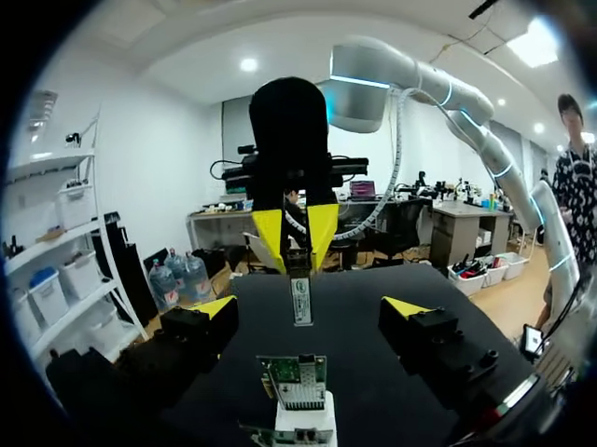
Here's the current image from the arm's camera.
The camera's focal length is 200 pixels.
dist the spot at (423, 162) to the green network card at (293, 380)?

~10.7 ft

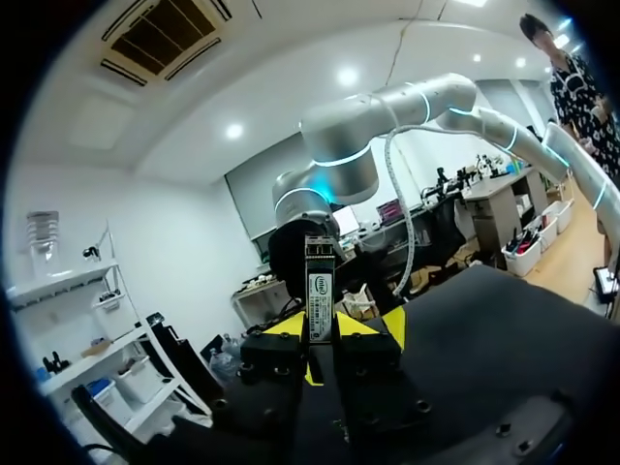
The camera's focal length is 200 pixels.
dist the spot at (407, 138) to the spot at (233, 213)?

~10.2 ft

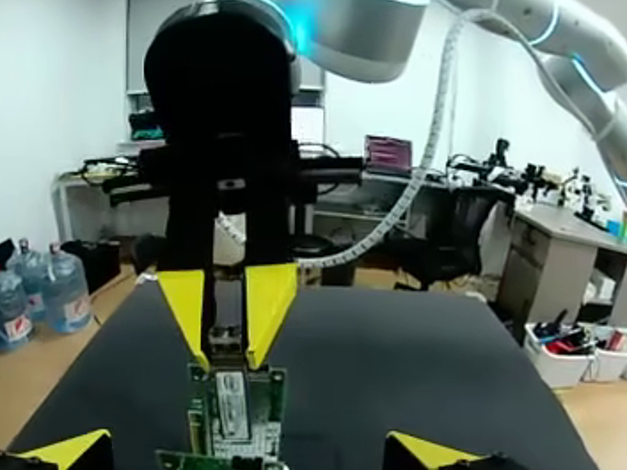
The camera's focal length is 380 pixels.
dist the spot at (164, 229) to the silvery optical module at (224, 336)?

~10.1 ft

